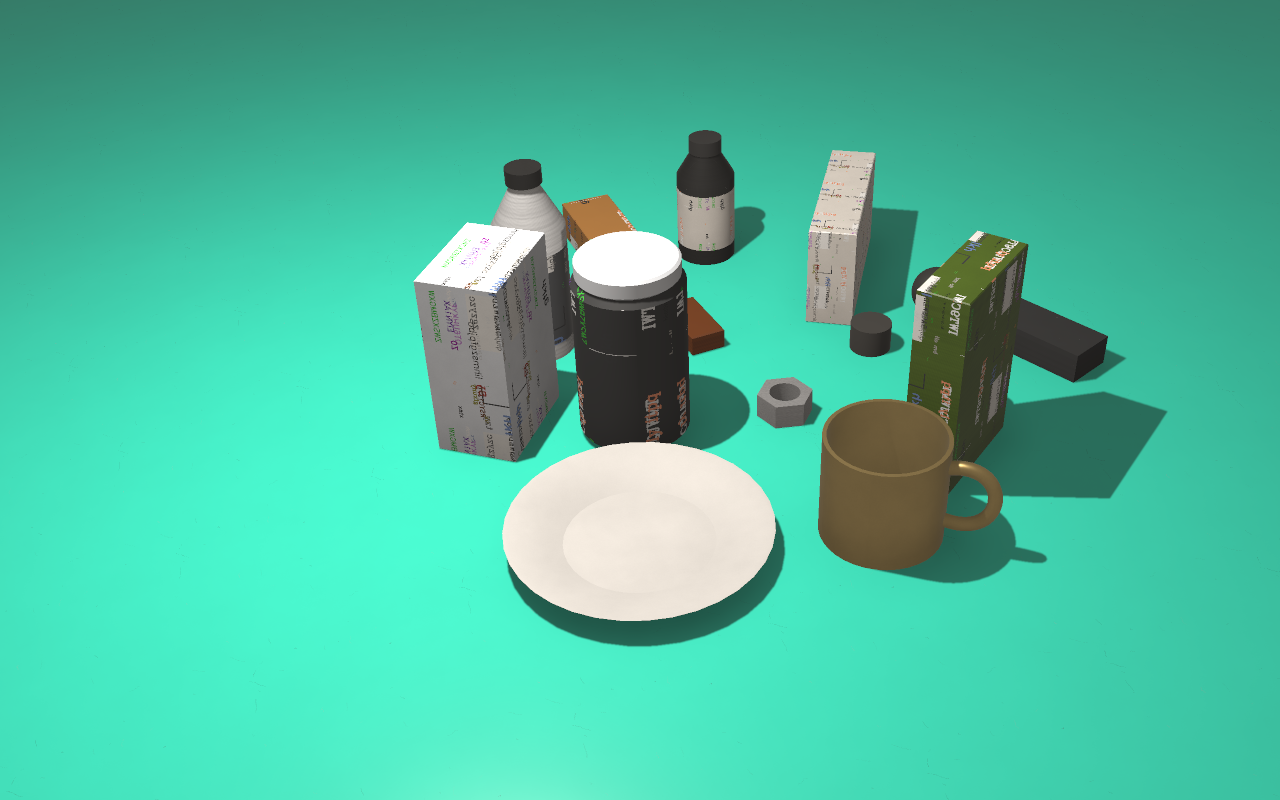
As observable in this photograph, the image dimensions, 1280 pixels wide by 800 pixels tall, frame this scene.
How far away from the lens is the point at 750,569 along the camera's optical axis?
3.013ft

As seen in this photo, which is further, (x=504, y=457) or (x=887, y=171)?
(x=887, y=171)

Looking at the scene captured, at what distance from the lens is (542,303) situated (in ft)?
3.456

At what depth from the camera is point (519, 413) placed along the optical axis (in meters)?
1.043

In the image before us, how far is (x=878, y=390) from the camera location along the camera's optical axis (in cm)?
111.1

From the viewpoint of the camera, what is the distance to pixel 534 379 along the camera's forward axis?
106.2cm

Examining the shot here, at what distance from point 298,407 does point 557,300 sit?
0.229 meters

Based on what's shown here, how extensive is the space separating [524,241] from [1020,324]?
0.419 metres

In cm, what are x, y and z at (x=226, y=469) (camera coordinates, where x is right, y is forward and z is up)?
(-31.9, 106.0, -5.4)

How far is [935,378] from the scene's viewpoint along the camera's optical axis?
95.5cm

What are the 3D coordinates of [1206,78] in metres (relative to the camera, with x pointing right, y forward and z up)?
(0.658, 1.596, 0.373)

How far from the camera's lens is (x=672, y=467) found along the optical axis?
102.0 centimetres

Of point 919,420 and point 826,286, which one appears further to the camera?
point 826,286

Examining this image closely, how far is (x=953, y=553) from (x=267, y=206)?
825 millimetres

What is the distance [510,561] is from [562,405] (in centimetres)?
20.9

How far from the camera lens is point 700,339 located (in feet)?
3.794

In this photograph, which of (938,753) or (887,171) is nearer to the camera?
(938,753)
